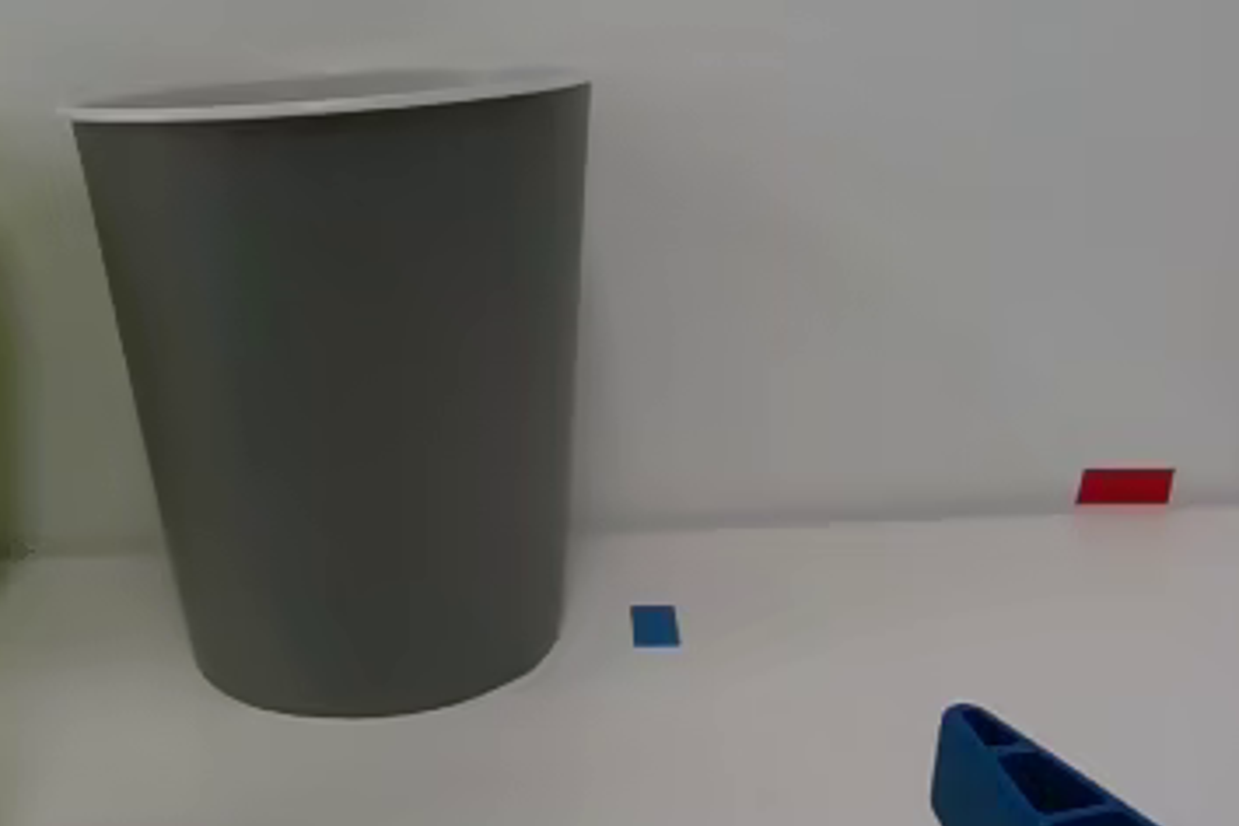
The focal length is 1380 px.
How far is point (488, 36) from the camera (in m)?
0.612
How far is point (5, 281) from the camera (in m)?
0.655
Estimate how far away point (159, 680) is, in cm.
55.0
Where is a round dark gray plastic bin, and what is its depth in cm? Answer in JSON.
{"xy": [351, 372], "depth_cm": 46.5}
